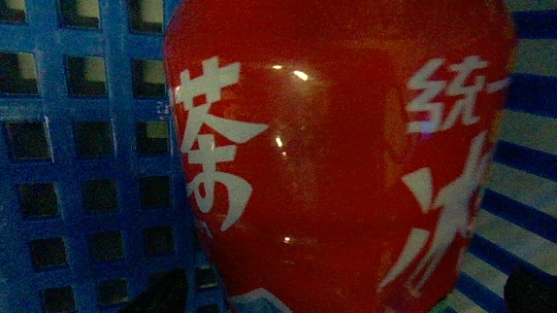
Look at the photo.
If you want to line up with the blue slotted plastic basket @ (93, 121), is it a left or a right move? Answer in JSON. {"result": "left"}
